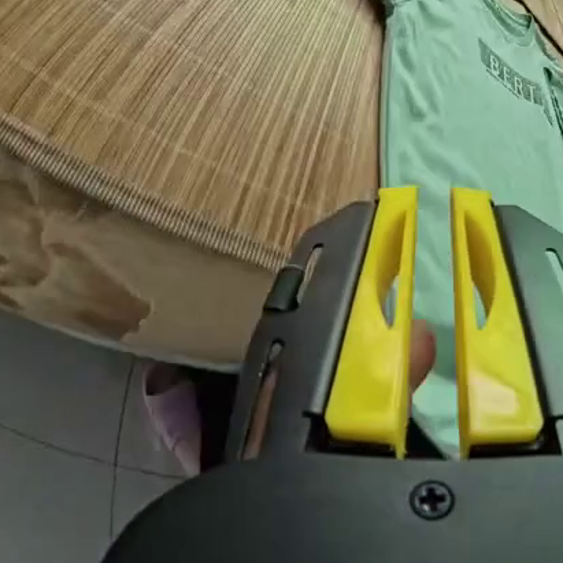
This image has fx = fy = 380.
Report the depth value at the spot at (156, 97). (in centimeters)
The spot at (156, 97) sits about 20.8 centimeters away.
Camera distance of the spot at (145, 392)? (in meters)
Roughly 0.661 meters from the viewpoint.
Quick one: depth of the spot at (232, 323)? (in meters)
Roughly 0.261 meters from the viewpoint.
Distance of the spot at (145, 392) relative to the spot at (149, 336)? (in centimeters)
It comes to 43.9 centimeters.
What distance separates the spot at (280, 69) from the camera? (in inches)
Depth: 9.8 inches.
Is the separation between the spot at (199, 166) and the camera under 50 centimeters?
Yes.
